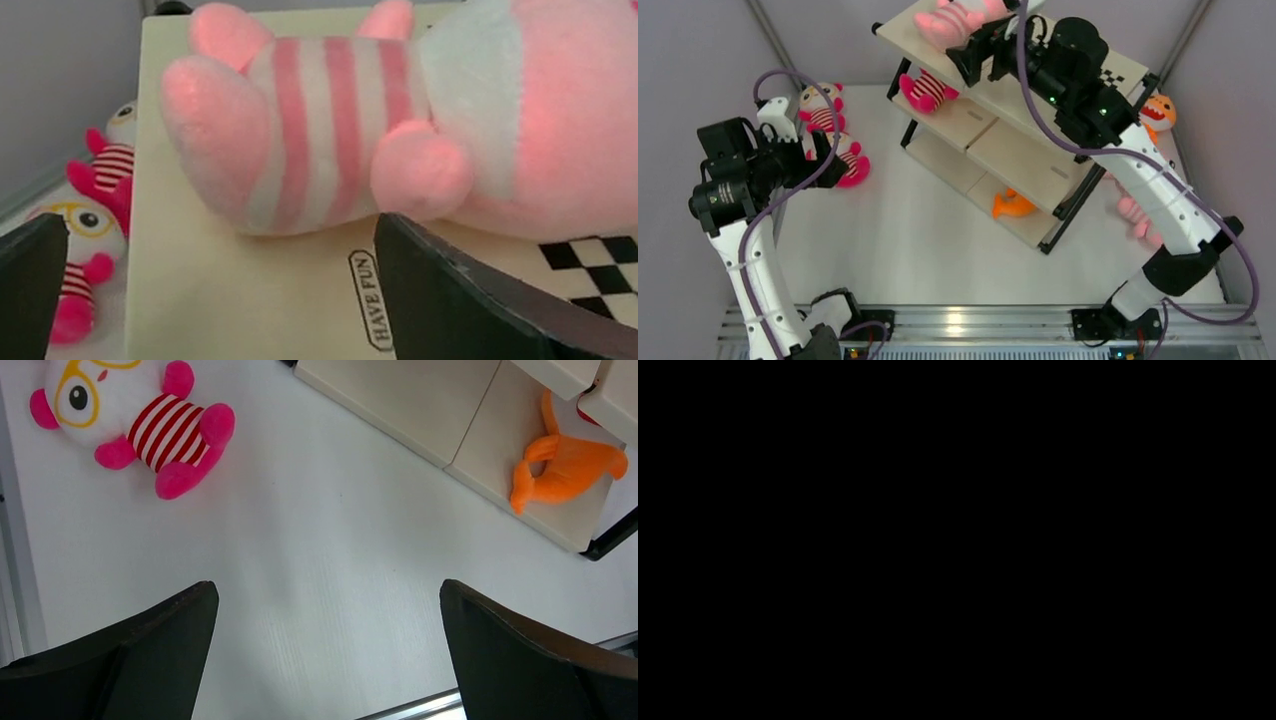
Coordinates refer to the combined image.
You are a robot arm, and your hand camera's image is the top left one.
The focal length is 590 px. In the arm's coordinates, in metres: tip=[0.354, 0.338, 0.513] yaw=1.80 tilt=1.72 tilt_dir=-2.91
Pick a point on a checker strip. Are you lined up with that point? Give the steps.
Checker strip: pixel (610, 282)
Spot straight below the gripper: (223, 349)
Gap right in the picture ~ 0.138 m
Gap up in the picture ~ 0.025 m
Picture right, in the arm's axes = (cos(yaw), sin(yaw)) = (cos(1.80), sin(1.80)) = (-0.227, 0.974)
Picture up, in the arm's axes = (-sin(yaw), cos(yaw)) = (-0.974, -0.227)
Move = gap right * picture right + gap up * picture up = 0.138 * (-0.227, 0.974) + 0.025 * (-0.974, -0.227) = (-0.056, 0.129) m
Goal = tip + move = (0.354, 0.338) + (-0.056, 0.129) = (0.298, 0.467) m
Length of the move = sqrt((-0.056)**2 + 0.129**2) = 0.141 m
Lined up (within 0.02 m)? 0.141 >= 0.02, so no
